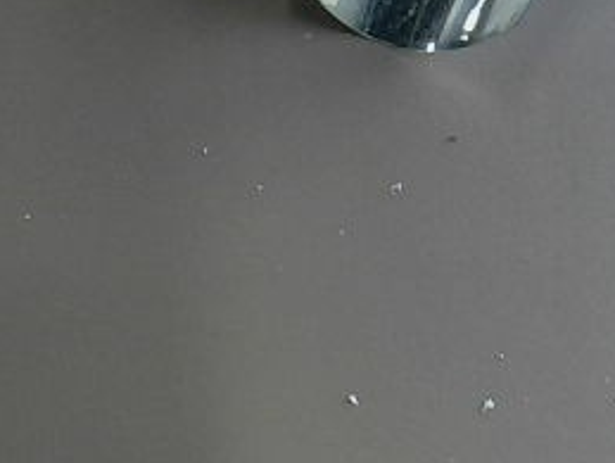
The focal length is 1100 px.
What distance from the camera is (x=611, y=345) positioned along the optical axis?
0.31 metres

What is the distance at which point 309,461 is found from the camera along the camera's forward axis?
316mm

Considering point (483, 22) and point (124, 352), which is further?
point (124, 352)

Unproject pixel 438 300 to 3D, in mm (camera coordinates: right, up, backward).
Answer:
(38, -20, -315)

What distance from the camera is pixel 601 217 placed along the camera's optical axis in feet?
1.03

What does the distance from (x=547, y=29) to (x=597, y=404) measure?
0.11 metres

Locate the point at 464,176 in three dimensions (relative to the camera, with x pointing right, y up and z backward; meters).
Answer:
(0.045, 0.016, -0.316)

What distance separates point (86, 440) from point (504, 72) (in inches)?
6.31

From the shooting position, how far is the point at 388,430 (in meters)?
0.32

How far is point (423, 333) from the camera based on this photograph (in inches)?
12.41

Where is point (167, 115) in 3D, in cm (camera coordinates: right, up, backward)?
(-4.0, 3.3, -32.0)

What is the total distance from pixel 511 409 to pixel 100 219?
5.14 inches

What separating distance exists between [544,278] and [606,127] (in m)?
0.05

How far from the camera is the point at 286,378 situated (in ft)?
1.04

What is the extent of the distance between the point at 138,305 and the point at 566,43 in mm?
144

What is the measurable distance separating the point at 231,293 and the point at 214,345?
0.02 meters

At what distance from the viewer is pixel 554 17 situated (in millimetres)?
316

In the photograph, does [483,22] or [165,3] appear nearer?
[483,22]

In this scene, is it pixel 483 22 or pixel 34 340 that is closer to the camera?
pixel 483 22

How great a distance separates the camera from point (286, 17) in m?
0.32

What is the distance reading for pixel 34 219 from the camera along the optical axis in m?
0.32
